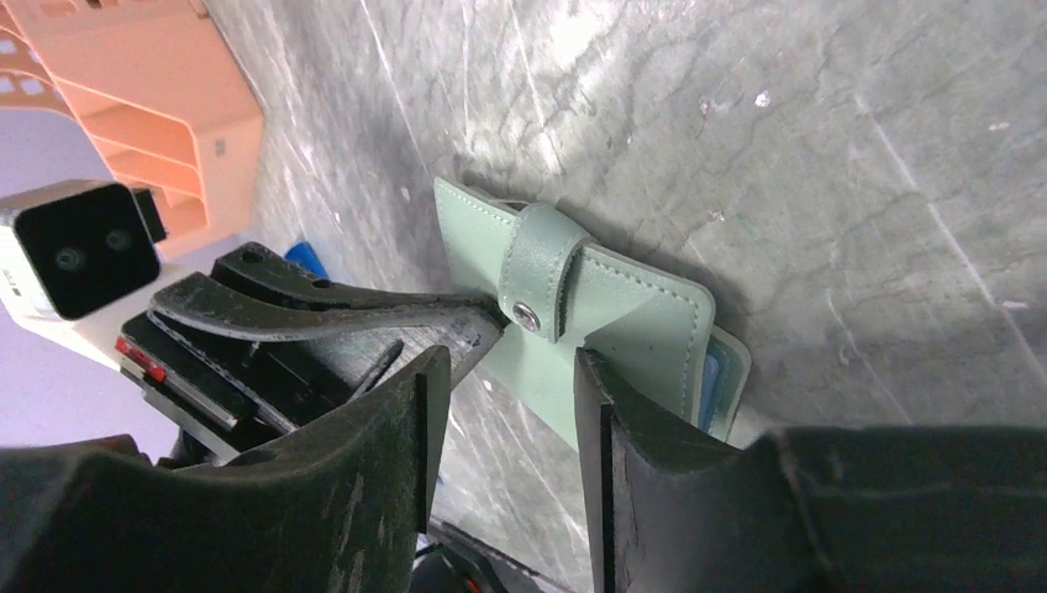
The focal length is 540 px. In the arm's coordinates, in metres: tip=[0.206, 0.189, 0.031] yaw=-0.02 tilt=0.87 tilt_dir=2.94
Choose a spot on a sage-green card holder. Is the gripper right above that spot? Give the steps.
Sage-green card holder: pixel (583, 299)
Where the gripper would land: (553, 335)
Error right in the picture ~ 0.010 m
Error up in the picture ~ 0.020 m
Picture right, in the arm's axes = (cos(yaw), sin(yaw)) = (cos(-0.02), sin(-0.02)) = (1.000, -0.020)
Picture up, in the arm's axes = (-sin(yaw), cos(yaw)) = (0.020, 1.000)
Move = error right * picture right + error up * picture up = 0.010 * (1.000, -0.020) + 0.020 * (0.020, 1.000) = (0.010, 0.020) m
Target = tip + move = (0.206, 0.189) + (0.010, 0.020) = (0.216, 0.209) m
Distance to move = sqrt(0.010**2 + 0.020**2) = 0.022 m
Lined up (within 0.02 m)? 0.022 >= 0.02, so no
